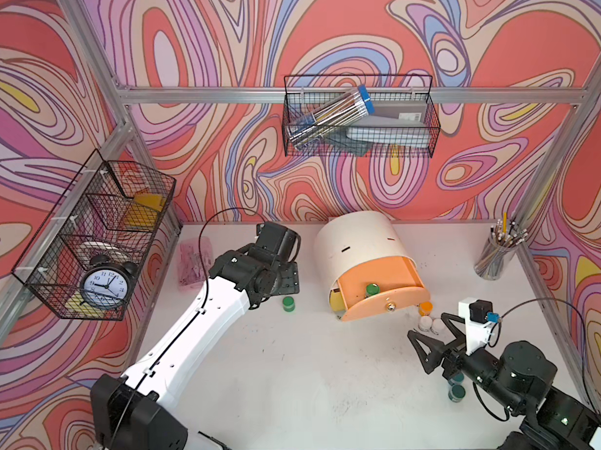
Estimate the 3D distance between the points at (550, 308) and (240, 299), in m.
0.97
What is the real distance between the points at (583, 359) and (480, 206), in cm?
54.9
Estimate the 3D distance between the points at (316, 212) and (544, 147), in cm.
72.2
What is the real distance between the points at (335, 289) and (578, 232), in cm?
68.7
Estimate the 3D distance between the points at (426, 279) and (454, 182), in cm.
32.8
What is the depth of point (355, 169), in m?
1.12
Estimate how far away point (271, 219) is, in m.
1.25
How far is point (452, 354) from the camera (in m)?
0.60
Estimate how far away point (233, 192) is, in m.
1.17
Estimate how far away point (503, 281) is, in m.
1.08
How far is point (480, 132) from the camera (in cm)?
102.5
